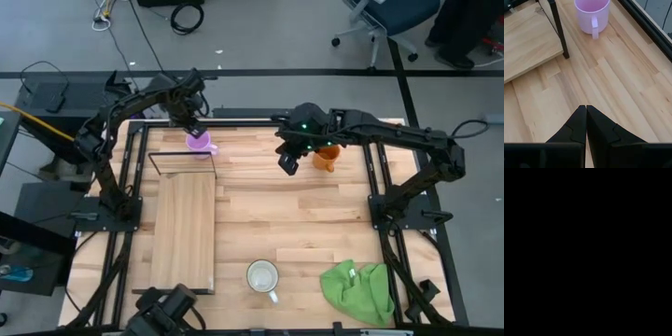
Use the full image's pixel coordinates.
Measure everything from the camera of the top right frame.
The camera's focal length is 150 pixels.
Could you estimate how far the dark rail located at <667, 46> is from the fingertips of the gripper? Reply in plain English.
Straight-line range from the fingertips to the dark rail located at <667, 46>: 36.4 cm.

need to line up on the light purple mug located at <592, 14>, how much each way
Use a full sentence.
Aiming the tool tip at the light purple mug located at <592, 14> without moving forward requires 3.3 cm right and 8.6 cm up.

